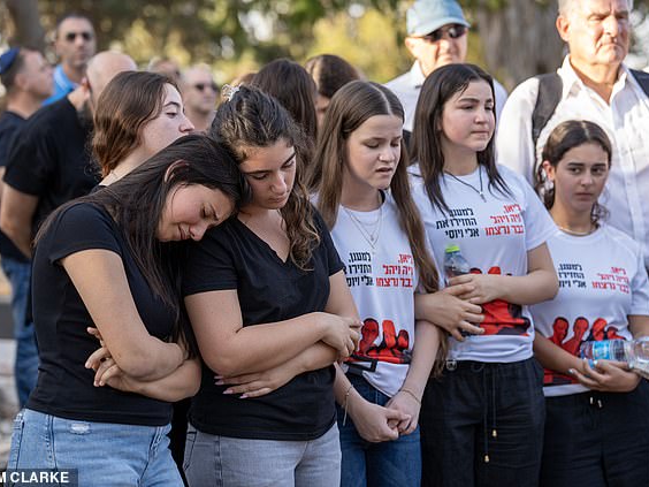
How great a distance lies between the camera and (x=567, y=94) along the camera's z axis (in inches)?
182

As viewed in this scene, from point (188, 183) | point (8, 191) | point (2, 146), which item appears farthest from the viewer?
point (2, 146)

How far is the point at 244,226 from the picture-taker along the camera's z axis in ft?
9.92

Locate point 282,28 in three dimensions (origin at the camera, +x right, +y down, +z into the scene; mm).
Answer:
(-788, -4036, 18020)

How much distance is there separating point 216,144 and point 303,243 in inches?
16.8

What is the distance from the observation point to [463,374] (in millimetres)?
3761

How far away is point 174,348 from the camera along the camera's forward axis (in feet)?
9.22

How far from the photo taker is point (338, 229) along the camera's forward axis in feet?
11.7

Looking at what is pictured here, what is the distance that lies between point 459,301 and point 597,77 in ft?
5.25

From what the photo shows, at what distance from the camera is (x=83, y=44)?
6805 mm

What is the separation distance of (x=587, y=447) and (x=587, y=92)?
1.68 meters

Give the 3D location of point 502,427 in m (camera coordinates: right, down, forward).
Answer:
(0.70, 0.72, 3.75)

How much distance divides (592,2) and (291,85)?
5.30ft

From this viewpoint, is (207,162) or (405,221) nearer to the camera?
(207,162)

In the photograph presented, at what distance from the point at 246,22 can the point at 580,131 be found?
37.2 ft

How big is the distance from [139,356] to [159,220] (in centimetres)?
39

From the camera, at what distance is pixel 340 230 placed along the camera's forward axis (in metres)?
3.58

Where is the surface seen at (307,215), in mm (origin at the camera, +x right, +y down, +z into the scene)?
(-55, -91, 3168)

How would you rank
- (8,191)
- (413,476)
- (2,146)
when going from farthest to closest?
(2,146)
(8,191)
(413,476)

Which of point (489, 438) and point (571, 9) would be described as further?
point (571, 9)

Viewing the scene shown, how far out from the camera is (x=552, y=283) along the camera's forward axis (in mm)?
3871

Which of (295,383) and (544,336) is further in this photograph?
(544,336)

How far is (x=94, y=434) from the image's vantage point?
2.63 metres
